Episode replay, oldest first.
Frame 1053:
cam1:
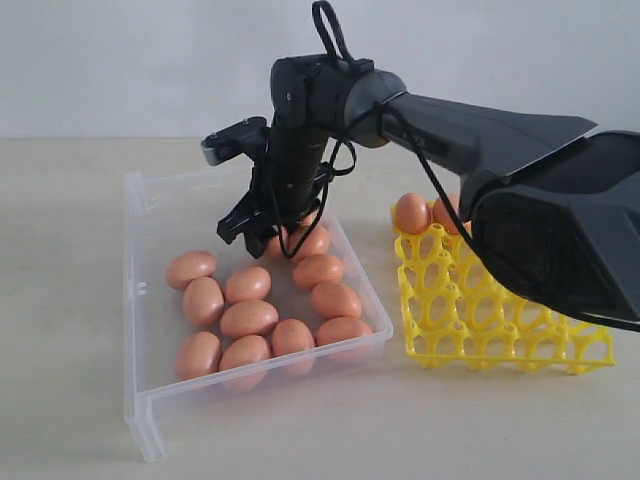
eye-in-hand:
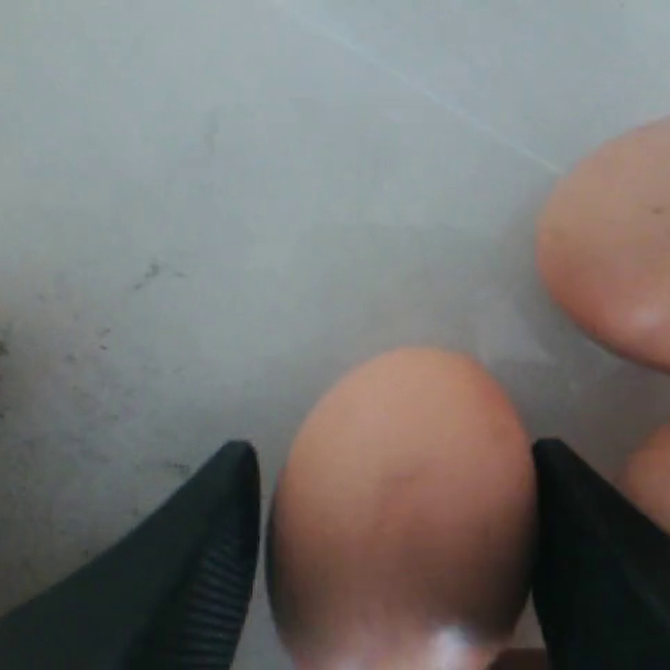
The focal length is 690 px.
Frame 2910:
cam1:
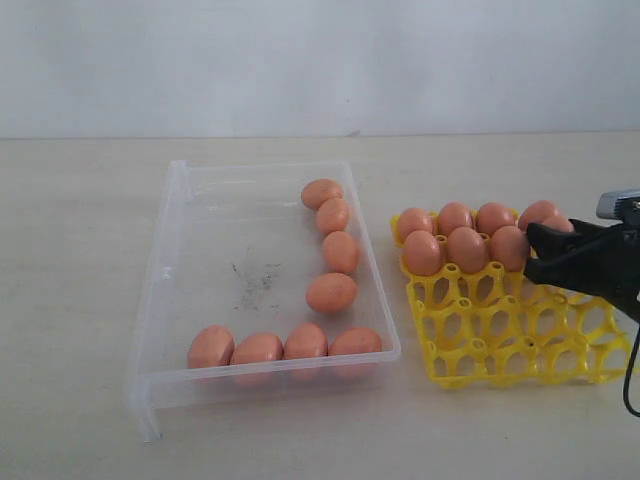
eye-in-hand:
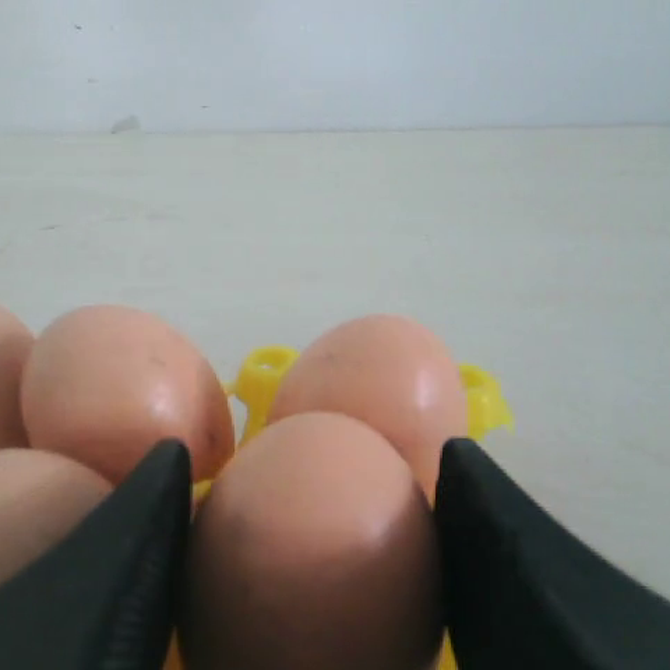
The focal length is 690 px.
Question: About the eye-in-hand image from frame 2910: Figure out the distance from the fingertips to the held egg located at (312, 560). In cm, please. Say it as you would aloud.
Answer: three centimetres

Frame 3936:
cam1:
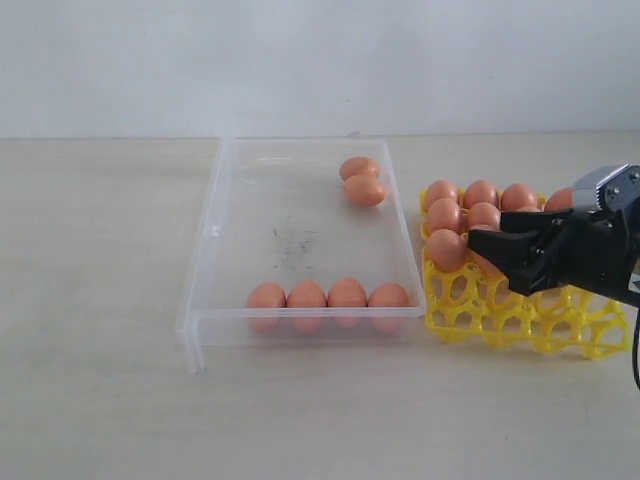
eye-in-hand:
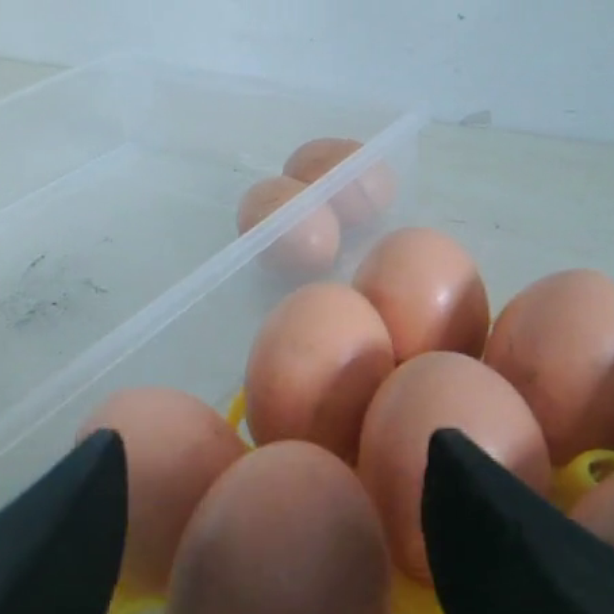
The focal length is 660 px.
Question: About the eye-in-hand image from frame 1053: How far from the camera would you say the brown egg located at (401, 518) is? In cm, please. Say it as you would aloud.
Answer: ten centimetres

